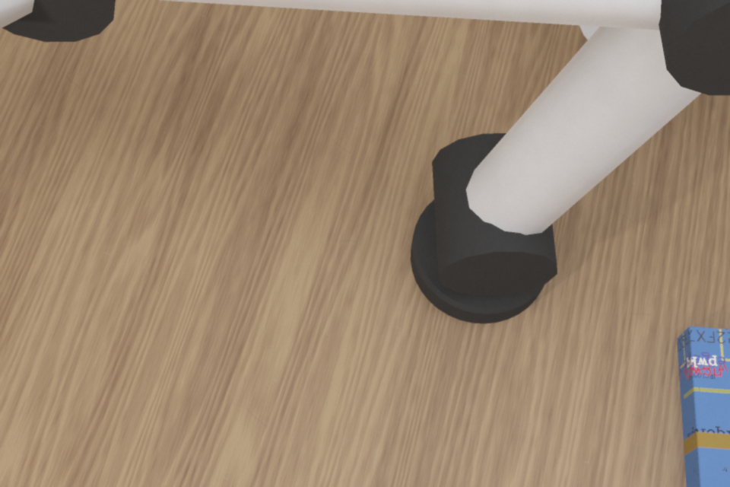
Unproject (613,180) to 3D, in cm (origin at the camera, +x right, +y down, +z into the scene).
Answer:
(24.6, -6.2, 96.9)

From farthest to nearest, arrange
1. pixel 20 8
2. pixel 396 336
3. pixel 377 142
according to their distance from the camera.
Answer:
1. pixel 377 142
2. pixel 396 336
3. pixel 20 8

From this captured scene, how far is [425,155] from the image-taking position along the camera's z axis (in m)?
0.98

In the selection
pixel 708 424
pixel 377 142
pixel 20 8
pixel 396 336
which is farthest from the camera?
pixel 377 142

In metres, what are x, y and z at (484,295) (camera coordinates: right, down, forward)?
(0.108, 0.047, 0.880)

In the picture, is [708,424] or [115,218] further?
[115,218]

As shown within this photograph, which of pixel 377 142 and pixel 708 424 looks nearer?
pixel 708 424

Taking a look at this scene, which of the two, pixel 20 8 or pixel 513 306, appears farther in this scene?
pixel 513 306

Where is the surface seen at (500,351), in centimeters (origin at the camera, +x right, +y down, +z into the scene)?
(12.4, 9.9, 89.5)

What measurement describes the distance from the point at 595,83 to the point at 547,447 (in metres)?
0.37

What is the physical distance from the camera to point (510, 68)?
1019 millimetres

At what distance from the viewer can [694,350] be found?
861mm

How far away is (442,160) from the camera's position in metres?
0.84

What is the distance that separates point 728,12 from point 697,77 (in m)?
0.06

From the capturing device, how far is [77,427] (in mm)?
859

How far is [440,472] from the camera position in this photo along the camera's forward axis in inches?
33.47

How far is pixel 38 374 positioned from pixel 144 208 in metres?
0.18

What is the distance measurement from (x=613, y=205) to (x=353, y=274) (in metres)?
0.26

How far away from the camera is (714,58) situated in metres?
0.54

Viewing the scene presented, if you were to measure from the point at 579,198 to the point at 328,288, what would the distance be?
0.28 metres

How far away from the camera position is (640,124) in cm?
63.1

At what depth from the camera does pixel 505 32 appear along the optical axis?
1.04 m

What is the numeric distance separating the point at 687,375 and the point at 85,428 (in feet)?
1.75
